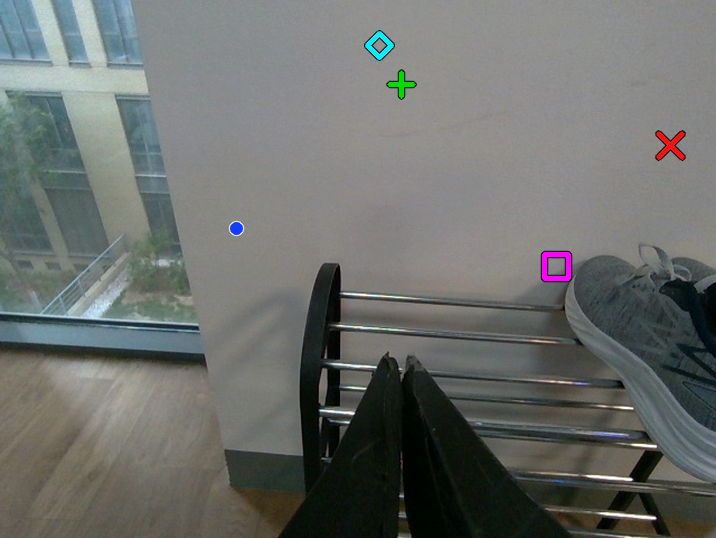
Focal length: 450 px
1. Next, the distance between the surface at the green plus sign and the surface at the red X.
27.4cm
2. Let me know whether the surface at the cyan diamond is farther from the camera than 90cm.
no
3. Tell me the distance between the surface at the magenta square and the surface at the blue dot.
37.6cm
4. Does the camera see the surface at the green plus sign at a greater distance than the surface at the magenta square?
no
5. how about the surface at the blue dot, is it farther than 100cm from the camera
no
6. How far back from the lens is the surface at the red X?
43.9cm
